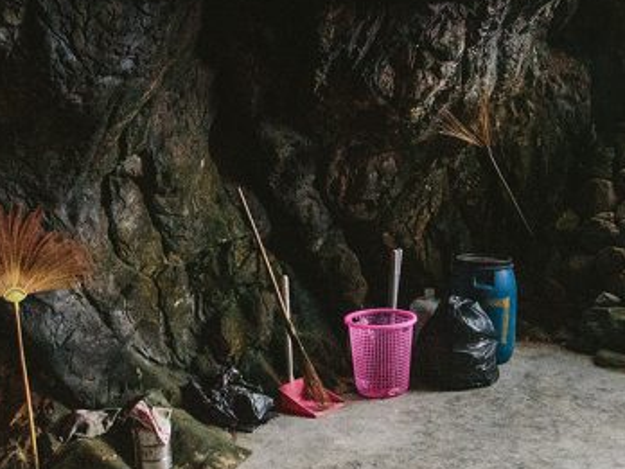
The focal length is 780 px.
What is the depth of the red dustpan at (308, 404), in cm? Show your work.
Edges: (278, 386), (334, 411)
Physical size ≈ 34.1 cm
Size in the image = √((334 − 278)² + (411 − 386)²) = 61 px
Depth = focal length × physical size / size in the image = 780 × 34.1 / 61 = 436.0 cm
